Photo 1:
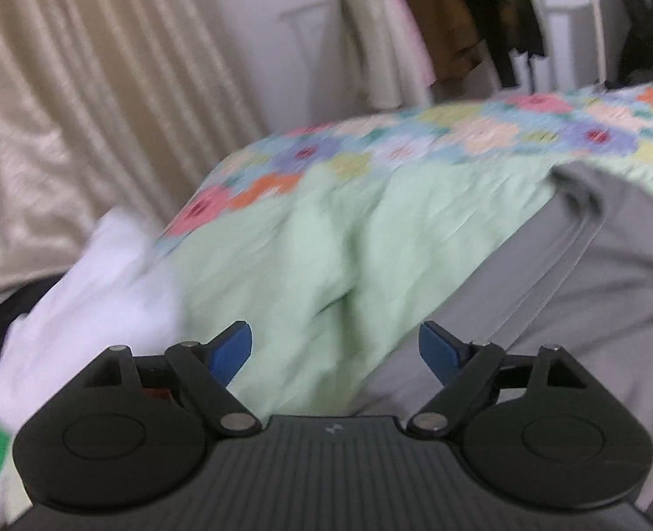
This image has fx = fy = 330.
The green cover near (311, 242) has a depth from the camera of two hundred seventy-four millimetres.
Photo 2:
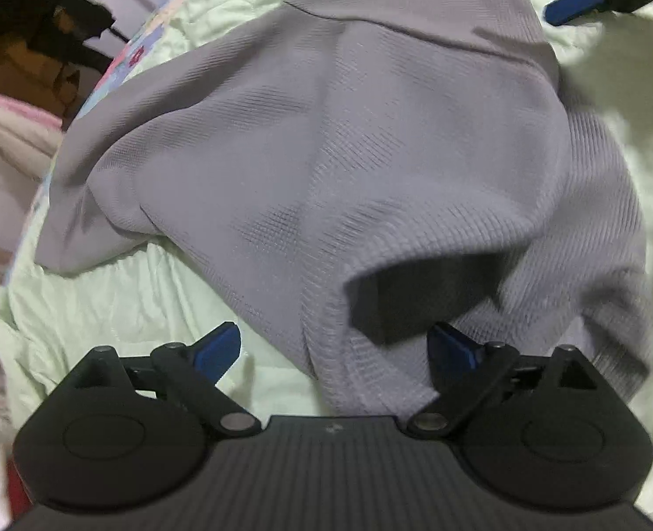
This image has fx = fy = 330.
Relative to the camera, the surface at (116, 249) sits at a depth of two hundred eighty-one millimetres.
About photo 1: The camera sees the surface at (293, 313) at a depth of two hundred sixty-four millimetres.
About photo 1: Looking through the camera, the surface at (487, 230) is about two hundred sixty millimetres away.
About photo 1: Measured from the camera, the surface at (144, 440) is fifty-one millimetres away.
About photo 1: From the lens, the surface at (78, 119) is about six hundred twenty-four millimetres away.
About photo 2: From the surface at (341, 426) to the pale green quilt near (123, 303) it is two hundred eighty-three millimetres.
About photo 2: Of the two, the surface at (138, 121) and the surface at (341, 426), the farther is the surface at (138, 121).
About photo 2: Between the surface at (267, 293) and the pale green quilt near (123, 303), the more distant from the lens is the pale green quilt near (123, 303).
